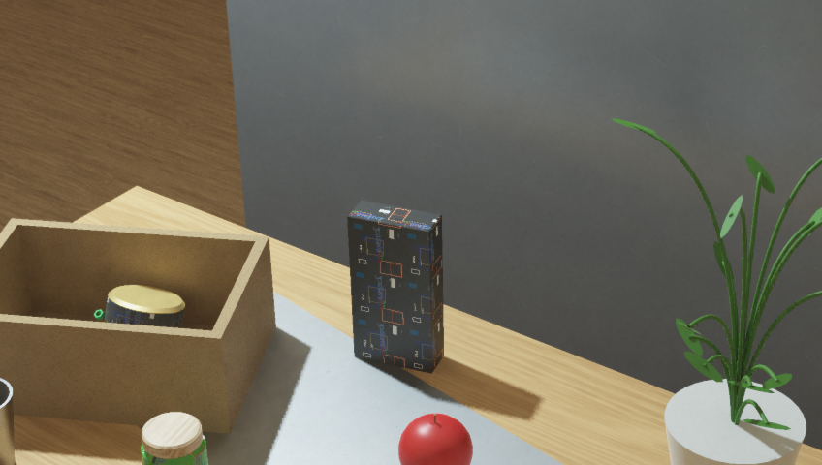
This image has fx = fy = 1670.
**The jar @ (173, 441) and the can @ (144, 306): how much farther off is the second one? Use a full sentence.**
The can @ (144, 306) is more remote from the camera than the jar @ (173, 441) by 0.8ft.

**Which has the larger distance to the camera, the spot at (719, 320) or the box @ (396, 285)? Use a full sentence.**
Of the pair the spot at (719, 320) and the box @ (396, 285), the one farther out is the box @ (396, 285).

**How far off is the spot at (727, 421) from whoever took this picture? Use a full sentence.**
The distance from the camera to the spot at (727, 421) is 5.1ft.

**camera to the spot at (379, 64) distance pls
Use a full sentence.**
The spot at (379, 64) has a depth from the camera of 7.0ft.

**Does the camera see the spot at (788, 453) from a shorter distance than the spot at (29, 390)? True or false?**
True

**Distance to the spot at (63, 83) exceeds distance to the spot at (35, 213) by how much? Use a full sentence.**
From the camera, the spot at (63, 83) is more distant than the spot at (35, 213) by 2.0ft.

**need distance the can @ (144, 306) to the jar @ (173, 441)
Tell me briefly.**
Between the can @ (144, 306) and the jar @ (173, 441), the distance is 0.9ft.

